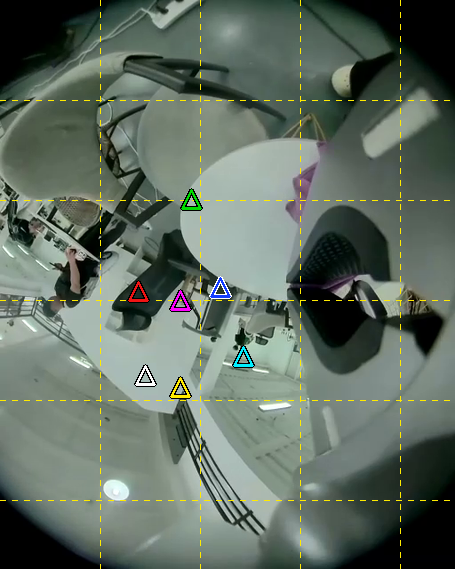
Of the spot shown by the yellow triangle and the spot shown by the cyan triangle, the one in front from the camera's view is the spot shown by the yellow triangle.
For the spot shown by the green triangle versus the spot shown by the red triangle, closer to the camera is the spot shown by the green triangle.
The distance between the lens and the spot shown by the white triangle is two hundred fifty-five centimetres.
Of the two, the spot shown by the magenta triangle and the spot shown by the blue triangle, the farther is the spot shown by the magenta triangle.
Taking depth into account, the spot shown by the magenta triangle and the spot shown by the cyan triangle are three hundred twenty-seven centimetres apart.
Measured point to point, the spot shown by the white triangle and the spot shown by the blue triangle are two hundred seventy-six centimetres apart.
